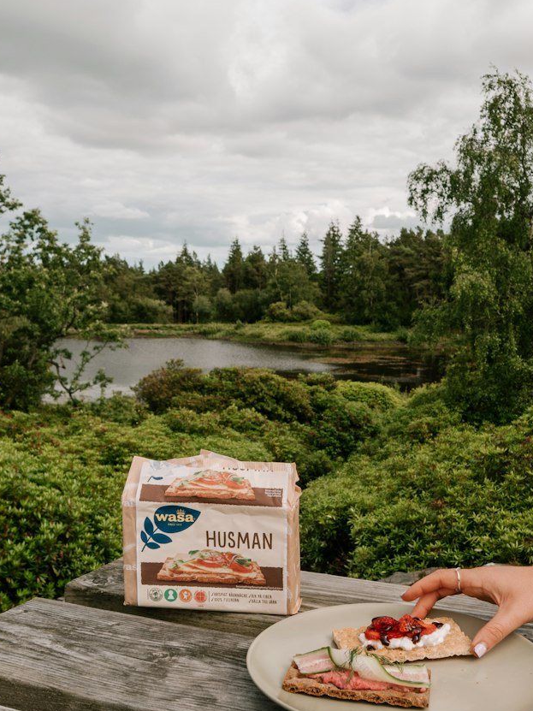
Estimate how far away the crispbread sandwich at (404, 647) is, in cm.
130.2
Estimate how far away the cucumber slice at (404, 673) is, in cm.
118.4
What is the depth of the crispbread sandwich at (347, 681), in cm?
116.3
